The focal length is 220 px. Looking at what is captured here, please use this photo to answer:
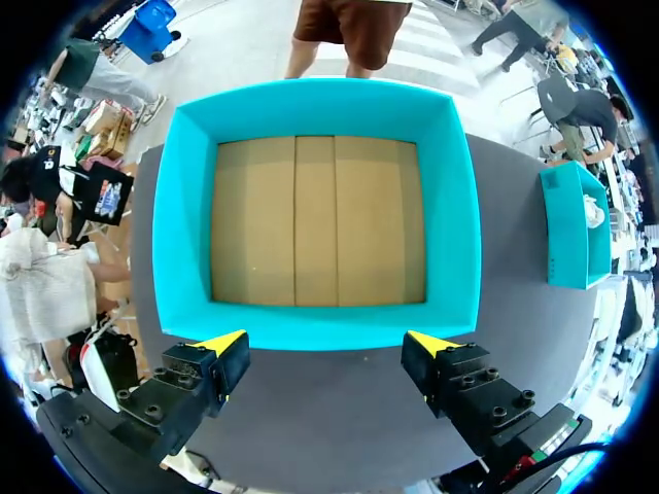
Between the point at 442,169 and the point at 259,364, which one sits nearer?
the point at 442,169

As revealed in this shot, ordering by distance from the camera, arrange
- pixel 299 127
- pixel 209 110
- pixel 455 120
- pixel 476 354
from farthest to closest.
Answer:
pixel 299 127 > pixel 209 110 > pixel 455 120 > pixel 476 354

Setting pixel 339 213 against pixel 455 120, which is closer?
pixel 455 120

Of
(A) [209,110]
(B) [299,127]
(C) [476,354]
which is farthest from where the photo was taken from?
(B) [299,127]

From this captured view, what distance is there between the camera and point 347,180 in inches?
12.97

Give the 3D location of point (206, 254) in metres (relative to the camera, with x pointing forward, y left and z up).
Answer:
(0.316, 0.197, -0.004)

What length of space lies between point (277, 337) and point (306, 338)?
0.031m

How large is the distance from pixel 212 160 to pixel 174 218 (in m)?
0.142

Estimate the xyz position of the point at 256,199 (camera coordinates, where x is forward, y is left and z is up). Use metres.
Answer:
(0.328, 0.113, 0.084)

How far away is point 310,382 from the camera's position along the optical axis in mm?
337

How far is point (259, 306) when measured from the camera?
325 millimetres

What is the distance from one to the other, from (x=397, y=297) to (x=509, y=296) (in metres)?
0.280

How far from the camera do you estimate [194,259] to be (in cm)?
28.1

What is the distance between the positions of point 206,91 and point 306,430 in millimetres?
1877

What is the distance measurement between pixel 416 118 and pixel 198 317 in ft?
1.375

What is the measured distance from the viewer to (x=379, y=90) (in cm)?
20.7

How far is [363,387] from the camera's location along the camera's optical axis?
338 mm

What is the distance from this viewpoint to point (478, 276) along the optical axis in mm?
200

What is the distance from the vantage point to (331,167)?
0.329 metres

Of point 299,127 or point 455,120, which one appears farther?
point 299,127

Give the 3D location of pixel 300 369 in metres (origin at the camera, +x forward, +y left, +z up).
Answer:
(0.337, 0.047, -0.204)

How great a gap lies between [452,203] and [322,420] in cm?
44.2

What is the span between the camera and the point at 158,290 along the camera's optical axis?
195mm
